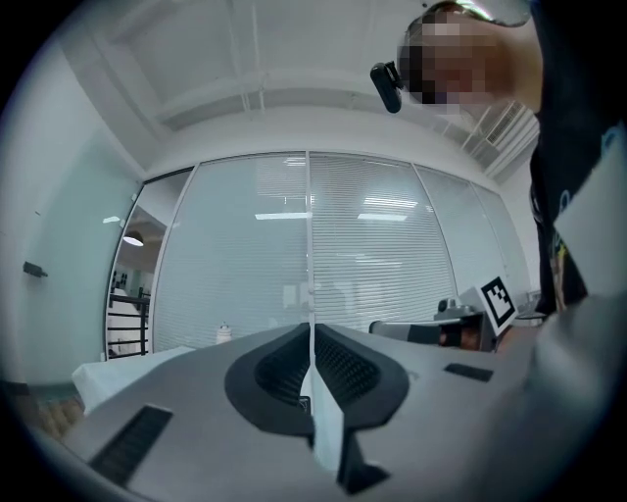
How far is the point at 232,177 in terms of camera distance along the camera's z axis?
1100 millimetres

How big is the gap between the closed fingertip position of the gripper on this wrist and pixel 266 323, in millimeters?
777

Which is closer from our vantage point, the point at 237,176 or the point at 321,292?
the point at 321,292

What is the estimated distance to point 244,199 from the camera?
3.359ft

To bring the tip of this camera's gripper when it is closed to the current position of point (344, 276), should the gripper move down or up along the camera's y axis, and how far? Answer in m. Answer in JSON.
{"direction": "down", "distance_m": 0.097}

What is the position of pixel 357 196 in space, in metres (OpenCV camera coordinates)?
(0.342, -0.422, 1.069)

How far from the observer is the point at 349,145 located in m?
1.26

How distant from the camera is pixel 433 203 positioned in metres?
1.09

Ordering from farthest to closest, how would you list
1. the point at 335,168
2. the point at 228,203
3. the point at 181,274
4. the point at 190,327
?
1. the point at 335,168
2. the point at 228,203
3. the point at 181,274
4. the point at 190,327

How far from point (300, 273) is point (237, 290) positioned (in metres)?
0.39

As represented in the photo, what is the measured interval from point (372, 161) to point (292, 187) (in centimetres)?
85.0

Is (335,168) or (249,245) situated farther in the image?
(335,168)

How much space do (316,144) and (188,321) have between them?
176.5 cm

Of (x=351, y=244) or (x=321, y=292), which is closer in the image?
(x=321, y=292)

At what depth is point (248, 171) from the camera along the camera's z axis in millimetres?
1131

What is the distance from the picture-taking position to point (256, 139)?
1.27m

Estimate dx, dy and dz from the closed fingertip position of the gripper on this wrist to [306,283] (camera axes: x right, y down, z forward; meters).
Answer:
(-0.044, 0.132, 0.723)

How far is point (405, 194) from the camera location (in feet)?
3.63

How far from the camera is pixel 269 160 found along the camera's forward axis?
1.18 metres

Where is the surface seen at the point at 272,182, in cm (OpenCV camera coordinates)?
(-31.3, -54.4, 108.7)

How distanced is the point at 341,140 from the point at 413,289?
1.50 m

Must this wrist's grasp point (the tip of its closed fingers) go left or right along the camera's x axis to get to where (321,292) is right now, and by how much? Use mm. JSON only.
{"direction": "right", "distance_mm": 45}

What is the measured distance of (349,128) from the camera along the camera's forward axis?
1392 millimetres

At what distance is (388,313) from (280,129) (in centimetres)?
197.3

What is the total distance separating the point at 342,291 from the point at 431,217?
1012 mm

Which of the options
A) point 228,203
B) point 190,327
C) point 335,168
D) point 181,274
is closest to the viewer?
point 190,327

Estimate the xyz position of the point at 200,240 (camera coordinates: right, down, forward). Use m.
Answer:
(-0.790, -0.077, 0.897)
